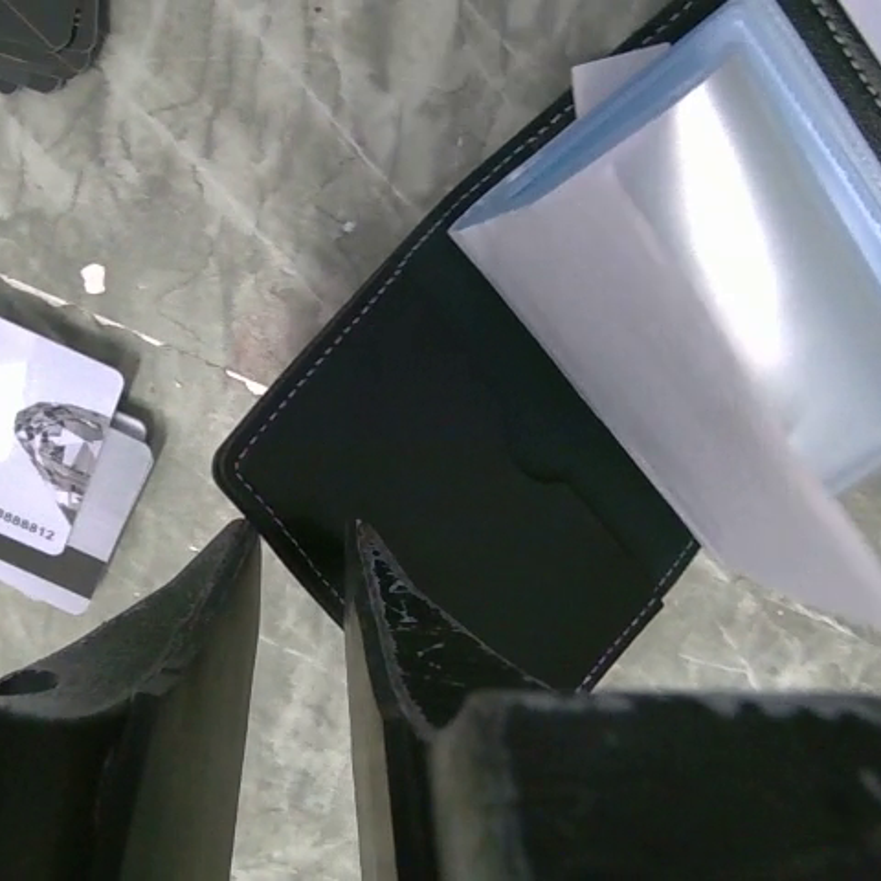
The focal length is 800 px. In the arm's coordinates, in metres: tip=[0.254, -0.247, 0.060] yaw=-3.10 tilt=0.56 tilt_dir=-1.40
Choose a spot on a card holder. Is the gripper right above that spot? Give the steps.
Card holder: at (421, 430)
Where the gripper would land: (308, 519)
Gap right in the picture ~ 0.022 m
Gap up in the picture ~ 0.014 m
Picture right, in the arm's axes = (cos(yaw), sin(yaw)) = (cos(-3.10), sin(-3.10)) = (-0.999, -0.042)
Picture up, in the arm's axes = (-sin(yaw), cos(yaw)) = (0.042, -0.999)
Move = gap right * picture right + gap up * picture up = 0.022 * (-0.999, -0.042) + 0.014 * (0.042, -0.999) = (-0.021, -0.015) m
New position = tip + move = (0.254, -0.247) + (-0.021, -0.015) = (0.233, -0.262) m
Distance to move = sqrt((-0.021)**2 + (-0.015)**2) = 0.026 m
Lined up (within 0.02 m)? 0.026 >= 0.02, so no
